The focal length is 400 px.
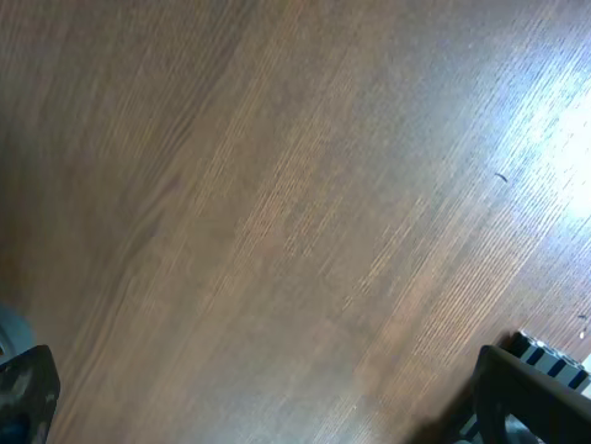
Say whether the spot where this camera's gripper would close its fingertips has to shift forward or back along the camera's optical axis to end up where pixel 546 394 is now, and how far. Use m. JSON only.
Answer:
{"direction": "back", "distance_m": 0.021}

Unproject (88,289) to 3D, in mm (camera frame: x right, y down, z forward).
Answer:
(-199, 65, 370)

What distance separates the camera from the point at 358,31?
30.2 centimetres

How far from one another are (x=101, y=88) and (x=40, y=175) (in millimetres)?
101

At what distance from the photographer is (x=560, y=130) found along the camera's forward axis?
1.019 ft

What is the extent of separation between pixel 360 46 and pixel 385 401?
311 mm

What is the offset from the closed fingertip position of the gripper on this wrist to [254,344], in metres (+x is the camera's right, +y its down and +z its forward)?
(-0.033, 0.080, 0.277)

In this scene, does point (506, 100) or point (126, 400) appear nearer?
point (506, 100)

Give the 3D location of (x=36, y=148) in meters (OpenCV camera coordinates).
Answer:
(-0.231, -0.065, 0.340)

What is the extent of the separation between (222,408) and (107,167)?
0.257m

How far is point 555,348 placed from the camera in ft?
1.162

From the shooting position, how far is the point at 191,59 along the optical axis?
31.4cm

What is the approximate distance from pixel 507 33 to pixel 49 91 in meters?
0.366

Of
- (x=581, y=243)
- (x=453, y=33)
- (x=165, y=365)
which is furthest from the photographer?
(x=165, y=365)

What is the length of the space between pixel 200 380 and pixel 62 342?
0.478ft

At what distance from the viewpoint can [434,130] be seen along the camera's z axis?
0.316 m

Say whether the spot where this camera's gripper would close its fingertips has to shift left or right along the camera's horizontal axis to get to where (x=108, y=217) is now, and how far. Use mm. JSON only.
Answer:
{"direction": "left", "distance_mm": 163}

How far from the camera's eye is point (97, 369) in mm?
391

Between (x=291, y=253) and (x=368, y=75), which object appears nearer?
(x=368, y=75)

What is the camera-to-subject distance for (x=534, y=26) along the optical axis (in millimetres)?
295

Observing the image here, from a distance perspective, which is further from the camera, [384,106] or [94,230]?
[94,230]

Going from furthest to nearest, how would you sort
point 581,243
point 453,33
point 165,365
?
point 165,365 > point 581,243 > point 453,33

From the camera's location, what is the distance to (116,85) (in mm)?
322

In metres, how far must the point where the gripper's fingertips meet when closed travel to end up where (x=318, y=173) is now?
0.248

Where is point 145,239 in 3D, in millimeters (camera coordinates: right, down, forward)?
(-136, 16, 354)

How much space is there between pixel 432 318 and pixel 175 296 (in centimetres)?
23.1

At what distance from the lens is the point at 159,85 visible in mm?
320
